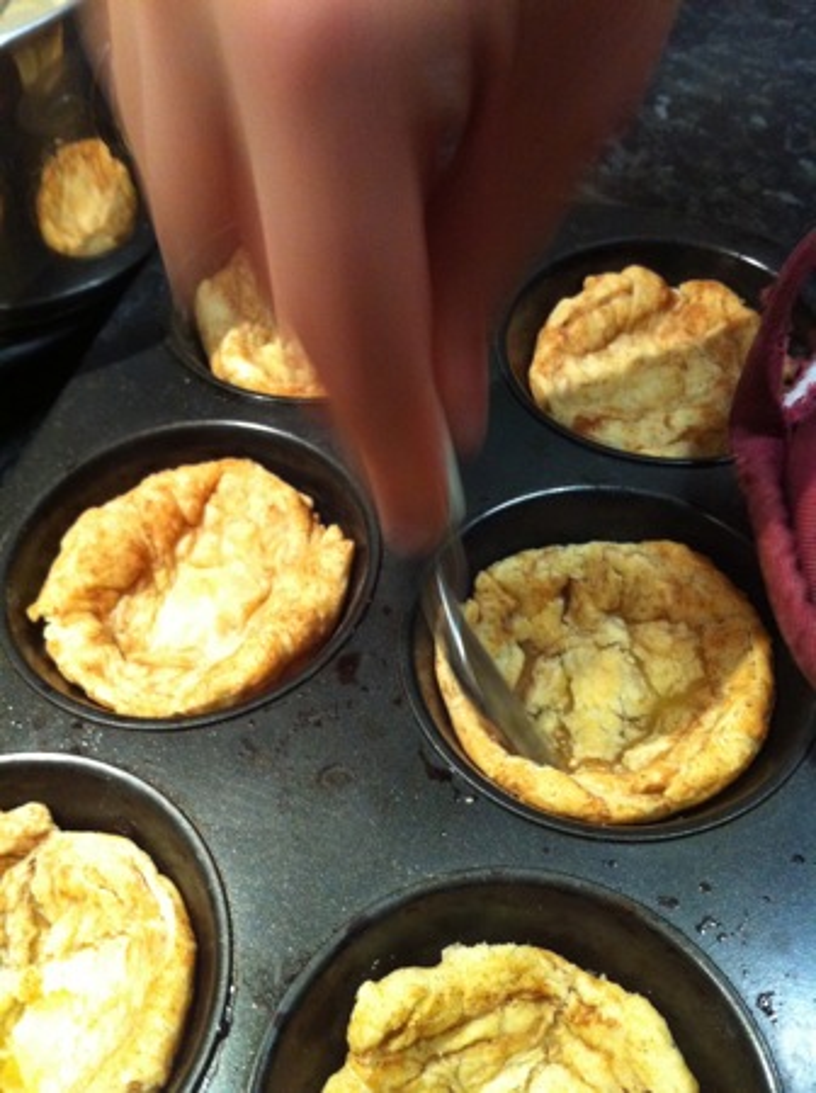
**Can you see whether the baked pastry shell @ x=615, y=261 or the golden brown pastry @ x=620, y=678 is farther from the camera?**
baked pastry shell

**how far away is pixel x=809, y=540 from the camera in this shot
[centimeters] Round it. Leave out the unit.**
32

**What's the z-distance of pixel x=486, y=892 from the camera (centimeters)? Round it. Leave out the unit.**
31

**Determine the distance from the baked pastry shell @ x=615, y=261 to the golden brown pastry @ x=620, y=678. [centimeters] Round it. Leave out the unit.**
11

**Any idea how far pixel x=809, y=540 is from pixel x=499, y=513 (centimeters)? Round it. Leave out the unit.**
7

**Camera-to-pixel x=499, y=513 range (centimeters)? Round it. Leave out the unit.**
36

